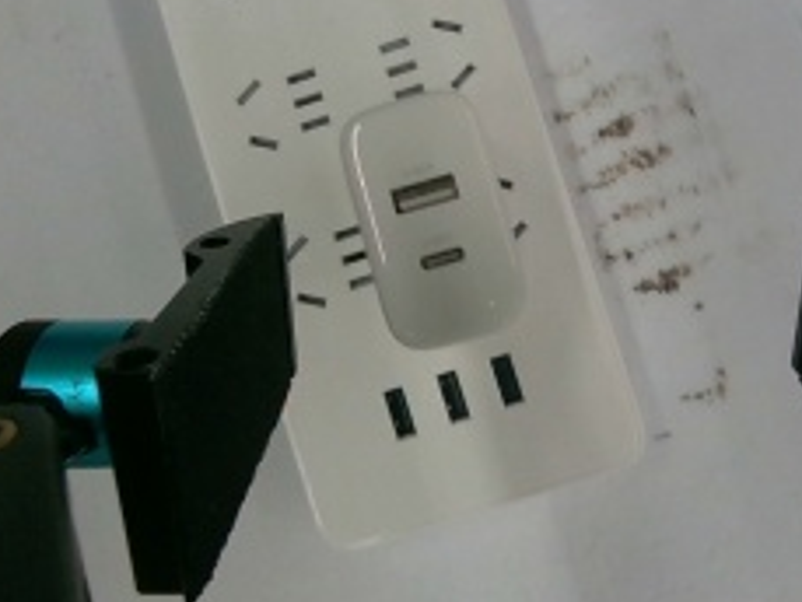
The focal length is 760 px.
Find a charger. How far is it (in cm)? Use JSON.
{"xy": [436, 239], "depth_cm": 19.0}
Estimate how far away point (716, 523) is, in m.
0.209
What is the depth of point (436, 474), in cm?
18.6
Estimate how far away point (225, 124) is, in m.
0.196
